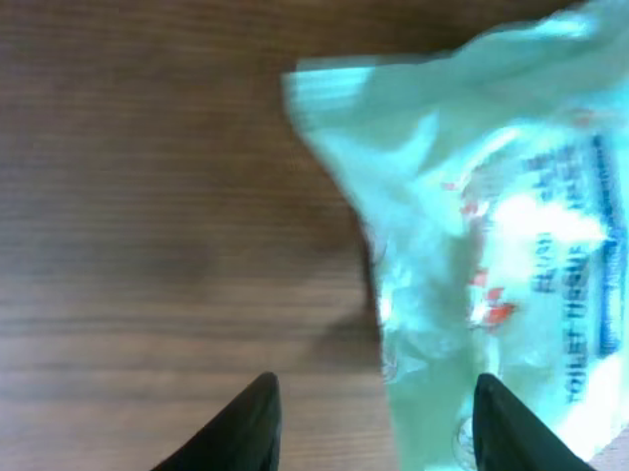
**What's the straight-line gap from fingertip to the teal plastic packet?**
5.8 centimetres

